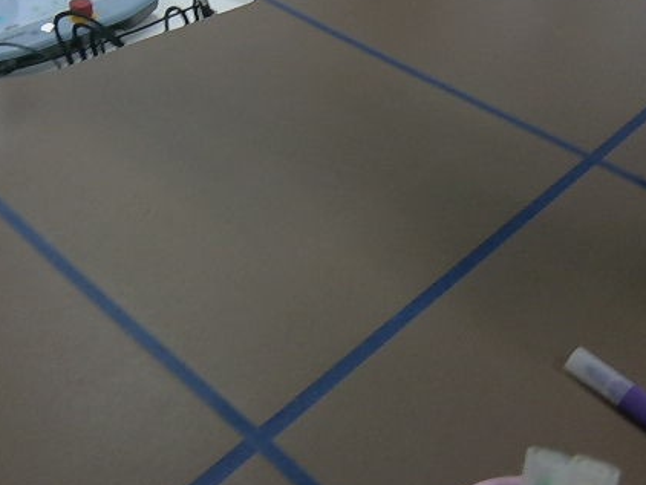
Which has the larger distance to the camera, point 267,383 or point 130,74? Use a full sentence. When point 267,383 and point 130,74 are compared by camera distance, the farther is point 130,74.
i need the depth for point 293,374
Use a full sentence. The z-distance from the camera to point 293,374 is 41.4 cm.
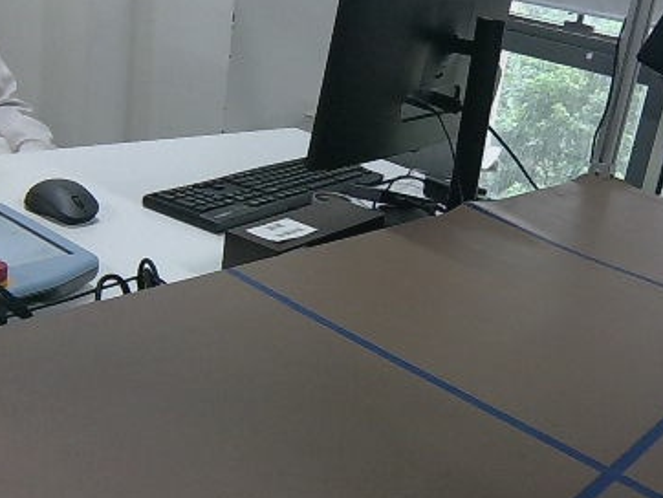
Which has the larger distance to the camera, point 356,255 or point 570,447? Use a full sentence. When point 356,255 and point 570,447 are compared by camera distance, the farther is point 356,255.
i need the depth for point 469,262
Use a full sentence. The z-distance from the camera to point 469,262 is 90.5 cm.
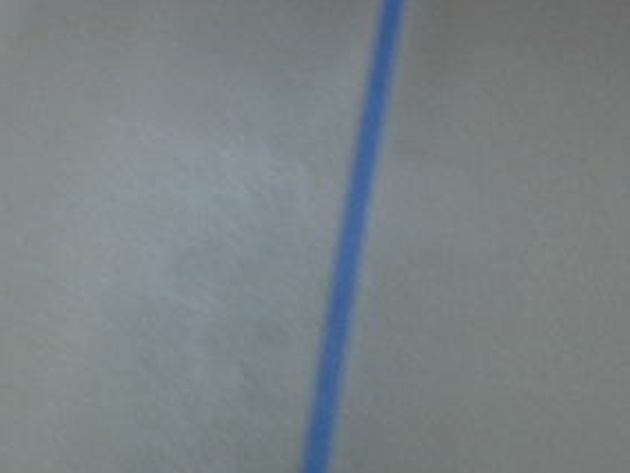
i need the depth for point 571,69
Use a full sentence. The z-distance from the camera to point 571,69 is 51.2 cm.
